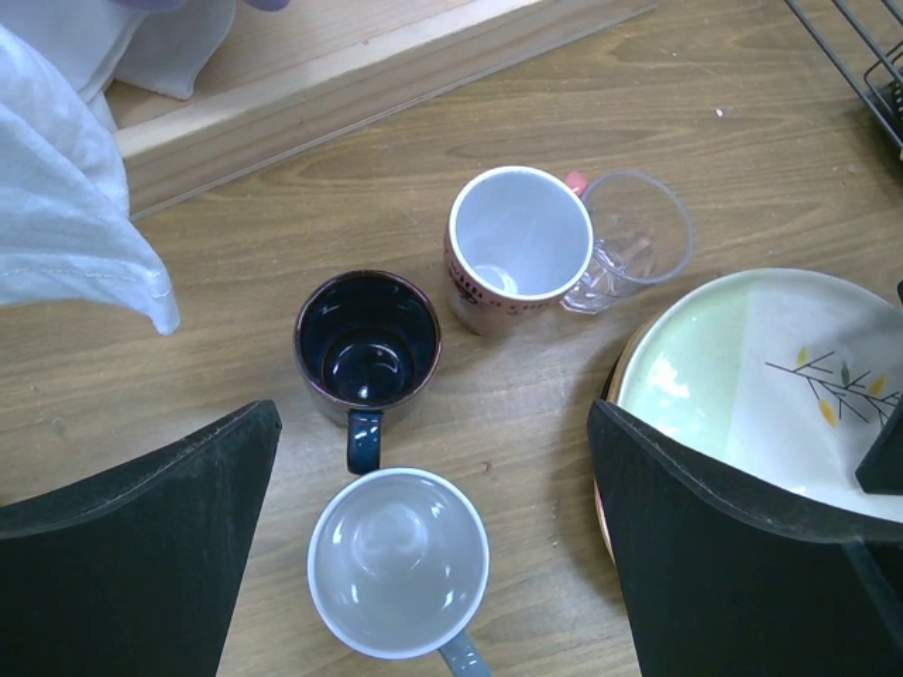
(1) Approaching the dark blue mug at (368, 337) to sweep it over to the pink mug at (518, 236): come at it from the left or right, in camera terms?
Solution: Left.
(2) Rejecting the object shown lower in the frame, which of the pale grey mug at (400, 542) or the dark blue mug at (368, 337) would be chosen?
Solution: The dark blue mug.
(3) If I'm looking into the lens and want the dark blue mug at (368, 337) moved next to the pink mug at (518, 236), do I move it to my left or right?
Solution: Left.
